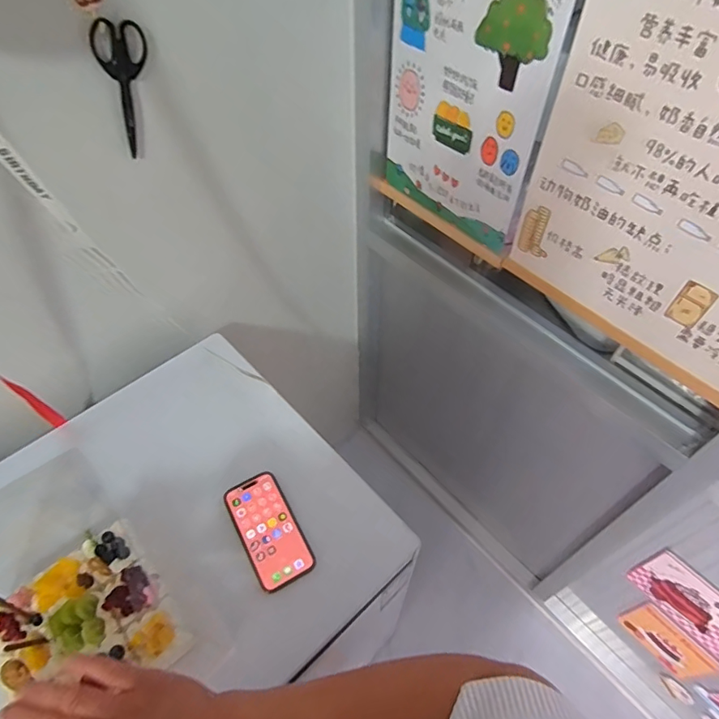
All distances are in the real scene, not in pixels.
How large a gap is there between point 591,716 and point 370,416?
0.938 meters

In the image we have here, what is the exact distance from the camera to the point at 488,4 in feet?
2.038

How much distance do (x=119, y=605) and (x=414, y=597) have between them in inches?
42.76

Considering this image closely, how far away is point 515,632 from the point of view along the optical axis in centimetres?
128.8

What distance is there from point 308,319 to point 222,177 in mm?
399

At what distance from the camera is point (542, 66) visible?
61.1 centimetres

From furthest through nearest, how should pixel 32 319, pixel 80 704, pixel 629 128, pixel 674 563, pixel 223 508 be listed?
pixel 674 563
pixel 32 319
pixel 223 508
pixel 629 128
pixel 80 704

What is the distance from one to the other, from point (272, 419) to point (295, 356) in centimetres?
38.3

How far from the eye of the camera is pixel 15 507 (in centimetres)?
63.7

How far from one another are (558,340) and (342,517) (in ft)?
2.094

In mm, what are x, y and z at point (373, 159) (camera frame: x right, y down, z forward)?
(26, -370, 904)

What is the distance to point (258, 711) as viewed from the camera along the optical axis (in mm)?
356

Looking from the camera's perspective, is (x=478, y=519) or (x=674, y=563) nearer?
(x=674, y=563)

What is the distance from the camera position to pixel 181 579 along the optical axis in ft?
2.043

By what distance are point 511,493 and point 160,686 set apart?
43.75 inches

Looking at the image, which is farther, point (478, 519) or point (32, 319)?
point (478, 519)

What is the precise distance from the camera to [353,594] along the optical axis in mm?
630

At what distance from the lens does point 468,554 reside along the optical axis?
1410mm

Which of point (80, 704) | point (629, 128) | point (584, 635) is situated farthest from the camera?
point (584, 635)

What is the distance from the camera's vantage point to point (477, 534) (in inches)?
55.25

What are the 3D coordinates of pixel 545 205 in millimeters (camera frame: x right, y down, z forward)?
(273, -224, 706)

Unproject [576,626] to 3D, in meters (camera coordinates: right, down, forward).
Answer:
(0.584, 0.716, 1.268)

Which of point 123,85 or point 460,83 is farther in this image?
point 460,83
